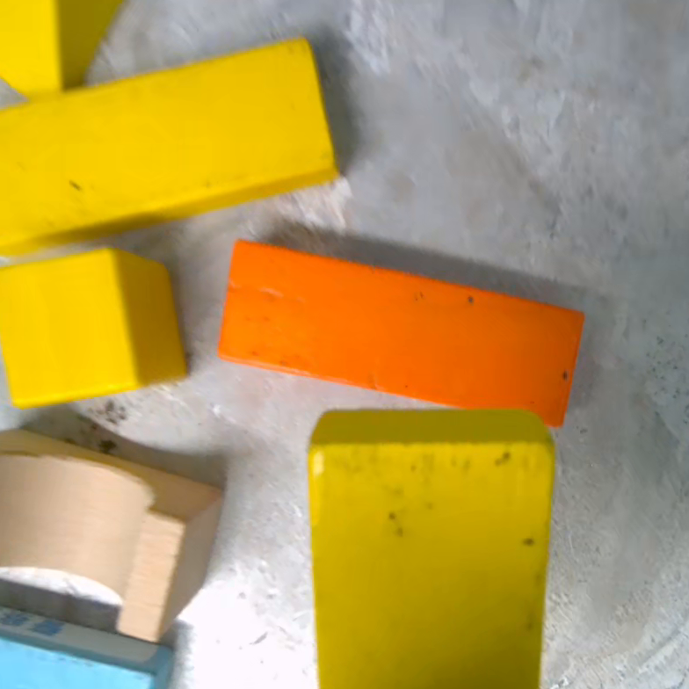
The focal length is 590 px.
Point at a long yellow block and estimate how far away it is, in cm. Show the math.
Location: (430, 486)
Edges: (319, 678), (538, 678)
Size in pixels = 538 - 319 = 219 px
Real size: about 2.8 cm
Depth = focal length * real size / size in pixels = 590 * 2.8 / 219 = 7.5 cm
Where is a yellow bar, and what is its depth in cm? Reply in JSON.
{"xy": [166, 145], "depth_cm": 14.3}
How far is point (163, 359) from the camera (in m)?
0.15
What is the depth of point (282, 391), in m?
0.16
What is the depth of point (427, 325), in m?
0.15
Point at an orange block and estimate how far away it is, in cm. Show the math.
Location: (395, 332)
Edges: (226, 298), (573, 370)
Size in pixels = sqrt((573 - 226)^2 + (370 - 298)^2) = 354 px
Real size: about 8.9 cm
Depth = focal length * real size / size in pixels = 590 * 8.9 / 354 = 14.8 cm
